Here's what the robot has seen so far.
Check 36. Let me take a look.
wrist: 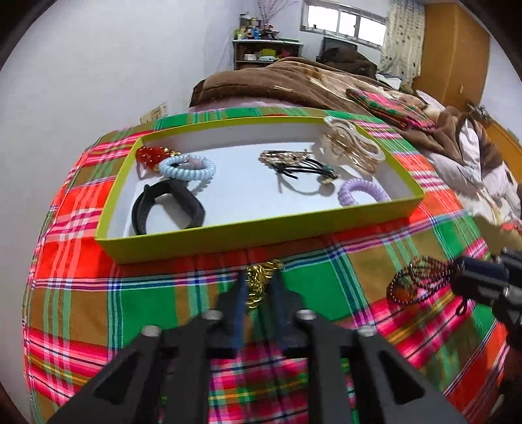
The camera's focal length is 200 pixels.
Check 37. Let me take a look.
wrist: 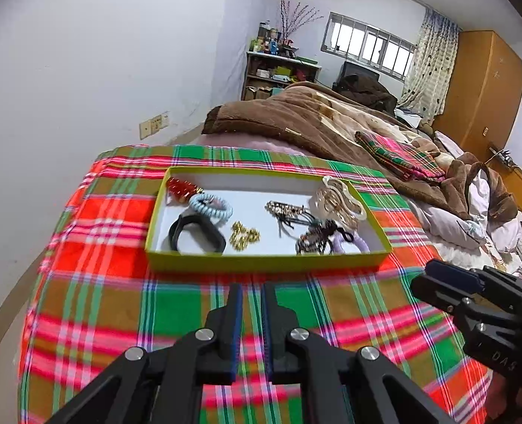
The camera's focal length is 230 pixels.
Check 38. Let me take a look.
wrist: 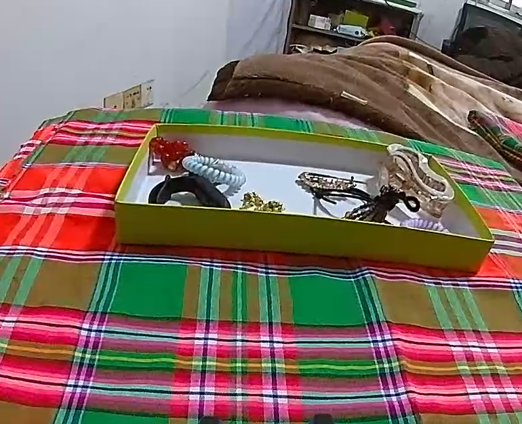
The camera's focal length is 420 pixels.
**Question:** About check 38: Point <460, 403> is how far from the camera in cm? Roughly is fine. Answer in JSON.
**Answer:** {"value_cm": 19}

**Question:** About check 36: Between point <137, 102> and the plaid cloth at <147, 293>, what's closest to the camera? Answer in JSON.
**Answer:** {"value": "plaid cloth at <147, 293>"}

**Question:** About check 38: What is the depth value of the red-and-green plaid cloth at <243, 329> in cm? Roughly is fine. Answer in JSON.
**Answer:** {"value_cm": 23}

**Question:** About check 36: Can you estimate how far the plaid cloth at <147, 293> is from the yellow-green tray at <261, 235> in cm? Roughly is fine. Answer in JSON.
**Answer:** {"value_cm": 9}

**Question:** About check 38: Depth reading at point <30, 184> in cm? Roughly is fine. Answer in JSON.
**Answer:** {"value_cm": 34}

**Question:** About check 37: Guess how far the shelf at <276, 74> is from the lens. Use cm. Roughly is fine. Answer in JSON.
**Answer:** {"value_cm": 206}

